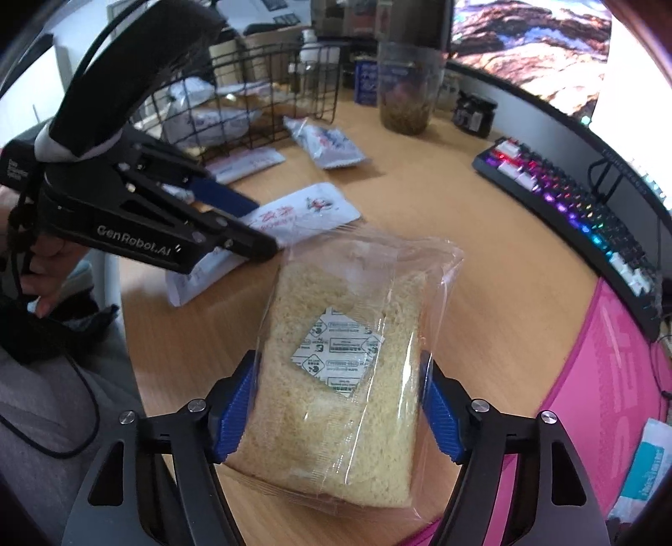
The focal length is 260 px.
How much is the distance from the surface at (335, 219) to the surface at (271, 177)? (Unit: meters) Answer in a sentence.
From the surface at (335, 219) to the surface at (271, 177) it is 0.09 m.
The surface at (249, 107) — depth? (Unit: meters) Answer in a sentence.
Along the camera's viewing axis, the surface at (249, 107) is 0.23 m out.
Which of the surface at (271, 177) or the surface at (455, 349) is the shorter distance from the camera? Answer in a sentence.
Of the surface at (271, 177) and the surface at (455, 349), the camera is closer to the surface at (455, 349).
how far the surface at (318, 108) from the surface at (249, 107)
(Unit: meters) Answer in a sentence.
distance from the surface at (318, 108) to the surface at (249, 107) is roughly 0.15 m
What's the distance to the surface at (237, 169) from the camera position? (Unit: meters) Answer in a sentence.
Measured from the camera, the surface at (237, 169) is 0.23 m away.
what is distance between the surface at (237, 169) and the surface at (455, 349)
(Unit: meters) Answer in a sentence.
The actual distance between the surface at (237, 169) and the surface at (455, 349) is close to 0.25 m.
